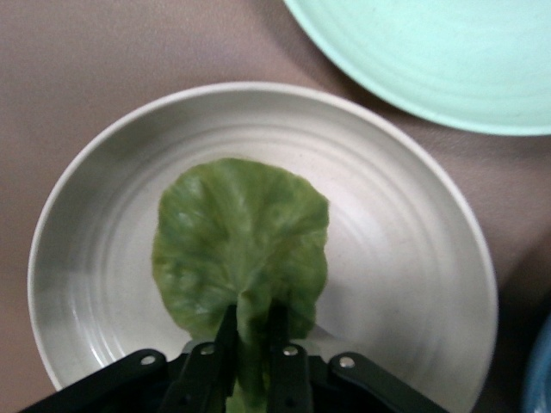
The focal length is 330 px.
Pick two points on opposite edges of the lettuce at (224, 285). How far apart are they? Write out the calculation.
Real size ~ 7.2 cm
Edge pixels: (157, 284), (324, 287)
Size in pixels = sqrt((324 - 157)**2 + (287 - 284)**2) = 167 px
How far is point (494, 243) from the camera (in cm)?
14.9
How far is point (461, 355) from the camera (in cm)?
14.6
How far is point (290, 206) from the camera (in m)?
0.134
